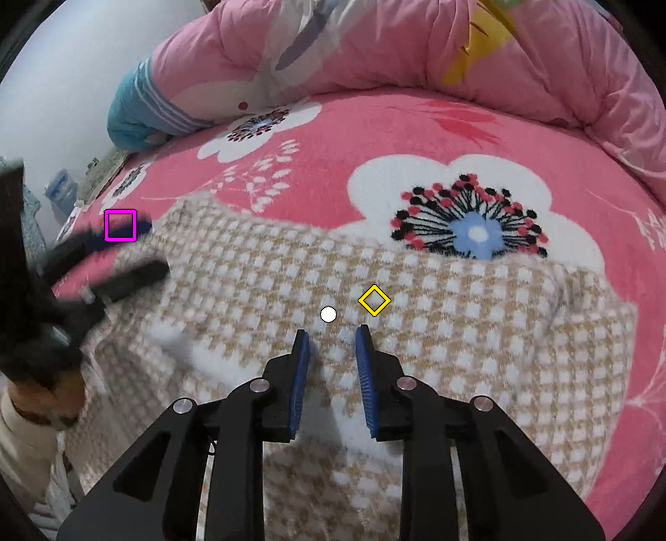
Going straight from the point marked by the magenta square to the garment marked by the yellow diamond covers one hundred ninety-eight millimetres.
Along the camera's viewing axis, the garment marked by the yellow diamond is one hundred seventeen millimetres out.
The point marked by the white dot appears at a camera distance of one hundred nineteen millimetres.
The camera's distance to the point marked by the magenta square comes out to one hundred fifty-one millimetres.
